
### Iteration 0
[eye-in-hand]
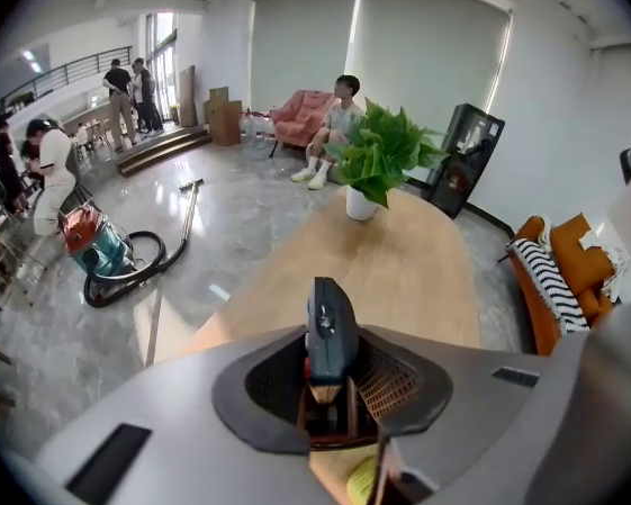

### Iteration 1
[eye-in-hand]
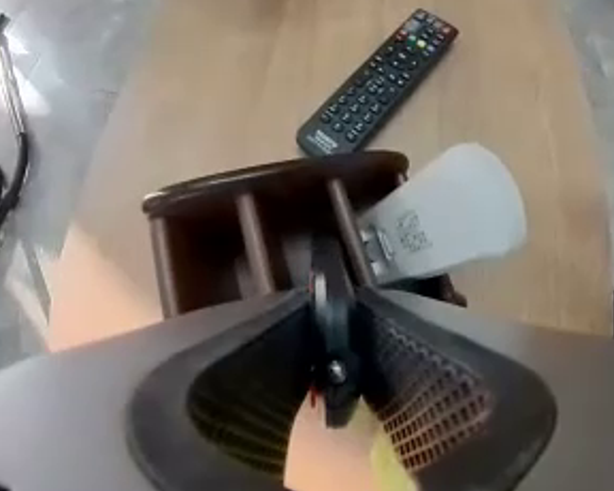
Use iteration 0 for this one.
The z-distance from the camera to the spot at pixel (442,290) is 0.34 m.
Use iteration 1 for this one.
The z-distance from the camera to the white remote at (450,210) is 0.14 m.
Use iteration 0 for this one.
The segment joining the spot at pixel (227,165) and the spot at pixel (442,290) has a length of 2.31 m.
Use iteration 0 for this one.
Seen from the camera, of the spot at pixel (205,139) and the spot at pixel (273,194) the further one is the spot at pixel (205,139).
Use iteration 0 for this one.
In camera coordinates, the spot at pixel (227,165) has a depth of 1.81 m.
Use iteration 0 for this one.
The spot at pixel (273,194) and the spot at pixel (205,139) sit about 2.39 m from each other.
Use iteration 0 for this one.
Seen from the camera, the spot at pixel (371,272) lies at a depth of 0.37 m.
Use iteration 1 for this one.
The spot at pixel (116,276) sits 0.28 m from the camera.
